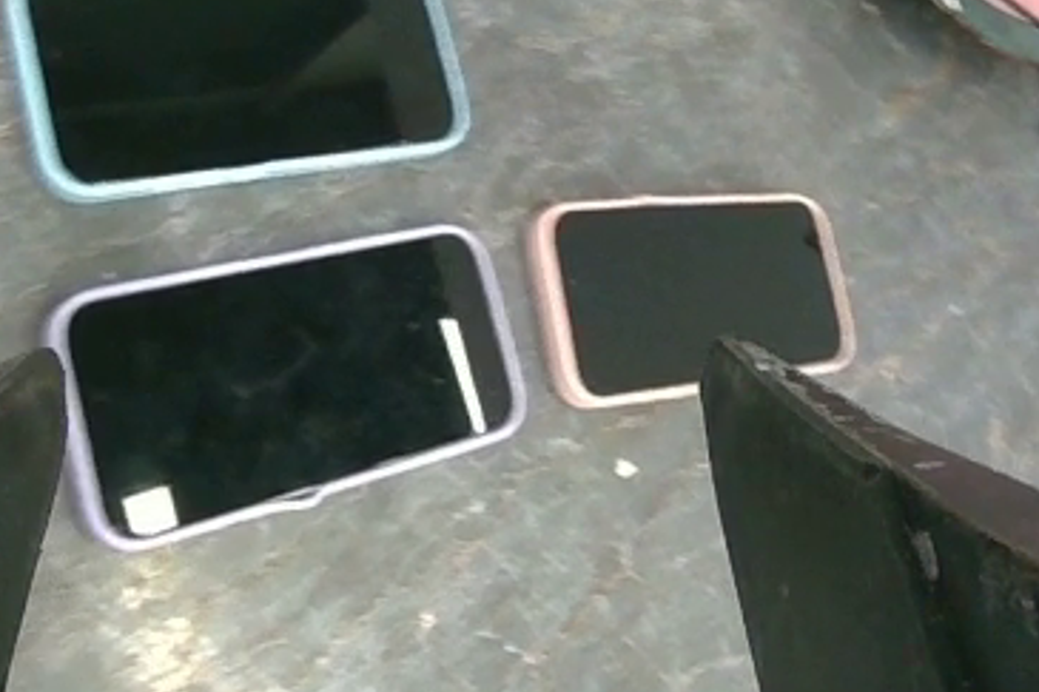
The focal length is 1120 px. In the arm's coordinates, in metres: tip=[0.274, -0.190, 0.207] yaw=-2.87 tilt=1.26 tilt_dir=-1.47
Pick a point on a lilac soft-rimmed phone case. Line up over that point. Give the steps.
Lilac soft-rimmed phone case: pixel (83, 476)
Where the gripper would land: (66, 512)
Offset right in the image ≈ 0.001 m
Offset up in the image ≈ 0.009 m
Image right, in the arm's axes = (cos(yaw), sin(yaw)) = (cos(-2.87), sin(-2.87)) = (-0.963, -0.268)
Image up, in the arm's axes = (-sin(yaw), cos(yaw)) = (0.268, -0.963)
Move = offset right × image right + offset up × image up = 0.001 × (-0.963, -0.268) + 0.009 × (0.268, -0.963) = (0.001, -0.009) m
New position = tip + move = (0.274, -0.190) + (0.001, -0.009) = (0.275, -0.199) m
Distance to move = √(0.001² + (-0.009)²) = 0.009 m
Lined up before moving (within 0.02 m)? 0.009 < 0.02, so yes
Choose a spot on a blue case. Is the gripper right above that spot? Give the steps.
Blue case: pixel (58, 177)
Where the gripper would land: (66, 512)
Offset right in the image ≈ -0.014 m
Offset up in the image ≈ 0.094 m
Image right, in the arm's axes = (cos(yaw), sin(yaw)) = (cos(-2.87), sin(-2.87)) = (-0.963, -0.268)
Image up, in the arm's axes = (-sin(yaw), cos(yaw)) = (0.268, -0.963)
Move = offset right × image right + offset up × image up = -0.014 × (-0.963, -0.268) + 0.094 × (0.268, -0.963) = (0.039, -0.087) m
New position = tip + move = (0.274, -0.190) + (0.039, -0.087) = (0.313, -0.277) m
Distance to move = √(0.039² + (-0.087)²) = 0.095 m
Lined up (within 0.02 m)? 0.095 ≥ 0.02, so no
